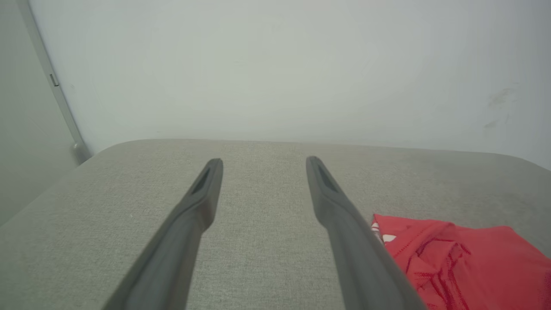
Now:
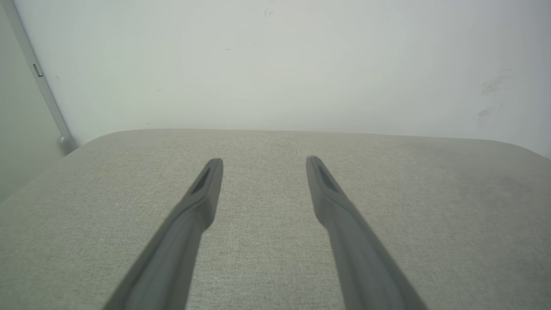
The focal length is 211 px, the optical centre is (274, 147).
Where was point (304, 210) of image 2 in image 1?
[309, 225]
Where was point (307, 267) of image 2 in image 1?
[310, 282]
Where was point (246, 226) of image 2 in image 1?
[253, 240]
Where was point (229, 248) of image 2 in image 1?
[237, 262]
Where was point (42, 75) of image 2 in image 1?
[58, 84]
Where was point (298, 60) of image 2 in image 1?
[304, 73]
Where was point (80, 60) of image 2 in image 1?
[95, 71]
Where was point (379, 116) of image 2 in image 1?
[383, 128]
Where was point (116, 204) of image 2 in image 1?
[130, 215]
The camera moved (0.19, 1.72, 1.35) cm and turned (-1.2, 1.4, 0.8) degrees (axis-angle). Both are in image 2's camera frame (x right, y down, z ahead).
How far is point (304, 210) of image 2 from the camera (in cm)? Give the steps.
In image 1: (309, 225)
Lens distortion: small
Without the rotation = (309, 225) rotated by (1.2, -1.4, -0.8) degrees = (305, 219)
Parallax in y = 219 - 210 = 9 px, too small to triangulate
Depth by eye ≈ 27.4 cm
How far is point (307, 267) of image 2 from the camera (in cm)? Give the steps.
In image 1: (310, 282)
Lens distortion: small
Without the rotation = (310, 282) rotated by (1.2, -1.4, -0.8) degrees = (306, 275)
Parallax in y = 275 - 267 = 8 px, too small to triangulate
Depth by eye ≈ 21.4 cm
